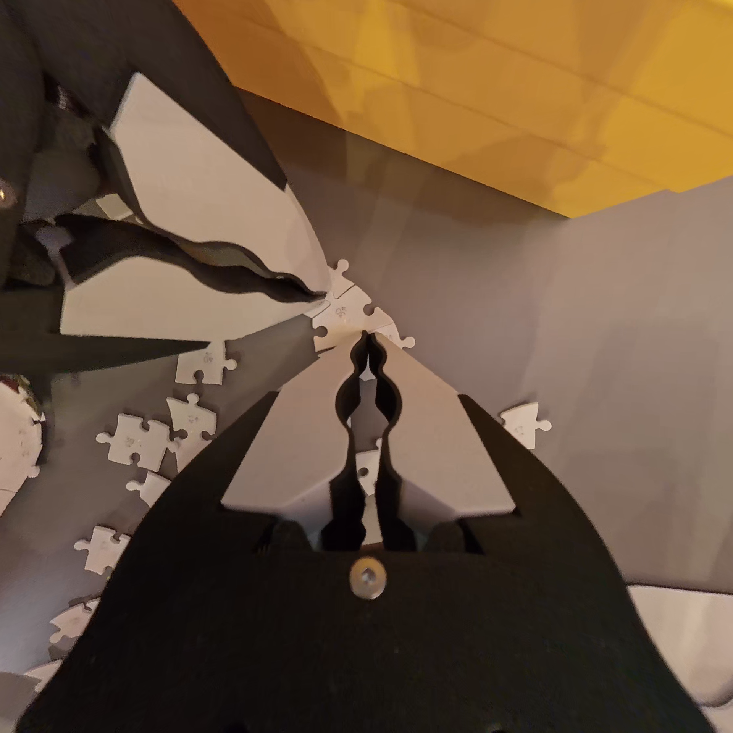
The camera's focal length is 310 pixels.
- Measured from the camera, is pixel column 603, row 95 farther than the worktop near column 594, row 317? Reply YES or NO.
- NO
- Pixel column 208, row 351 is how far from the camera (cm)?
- About 15.5 centimeters from the camera.
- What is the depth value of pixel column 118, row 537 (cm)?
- Looks like 17.4 centimeters.
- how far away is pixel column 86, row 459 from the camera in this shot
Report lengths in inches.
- Approximately 6.5 inches.
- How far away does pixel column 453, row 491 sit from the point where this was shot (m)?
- Roughly 0.068 meters from the viewpoint.
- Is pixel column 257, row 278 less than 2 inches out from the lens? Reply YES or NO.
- NO
